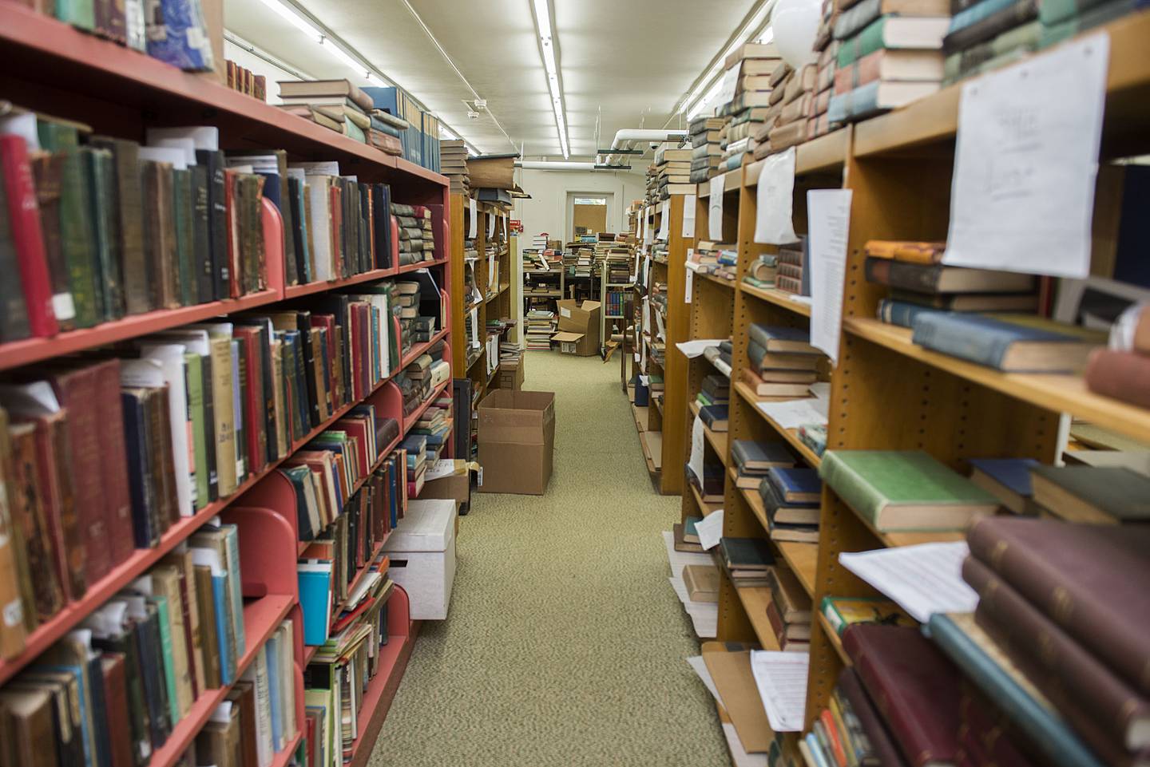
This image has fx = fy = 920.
> Length of the handwritten note on paper at x=1030, y=164 (longest side) (millimeters)? Reply in plain English.
I'd put the handwritten note on paper at x=1030, y=164 at 228 mm.
> How long do you think the red hardcover book at x=86, y=464 is (millimeters)? Reply in plain English.
It measures roughly 243 mm.
> What is the true 3D distance from the handwritten note on paper at x=1030, y=164 to the green cloth book at x=904, y=489 (millimeters)? Reply in plain English.
That's roughly 533 mm.
> Depth-wise, which is further back, the green cloth book at x=904, y=489 or the handwritten note on paper at x=1030, y=164? Reply in plain English.
The green cloth book is the more distant one.
